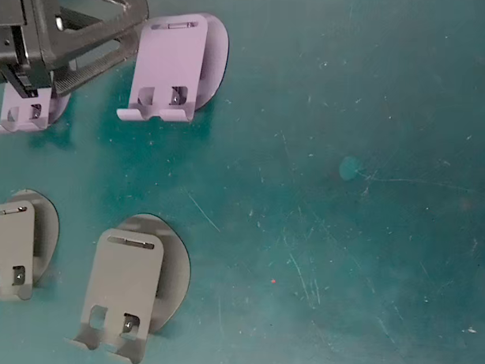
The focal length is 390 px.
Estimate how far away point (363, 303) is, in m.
0.234
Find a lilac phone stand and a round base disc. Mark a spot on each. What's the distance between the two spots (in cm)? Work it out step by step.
Lilac phone stand: at (183, 42), depth ≈ 30.6 cm
Round base disc: at (145, 223), depth ≈ 30.9 cm
Gap across the image ≈ 13.6 cm
Depth gap = 30.9 - 30.6 = 0.3 cm
Total distance = sqrt(gap across the image^2 + depth gap^2) = sqrt(13.6^2 + 0.3^2) = 13.6 cm
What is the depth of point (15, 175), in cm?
38.3
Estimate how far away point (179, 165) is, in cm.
30.6
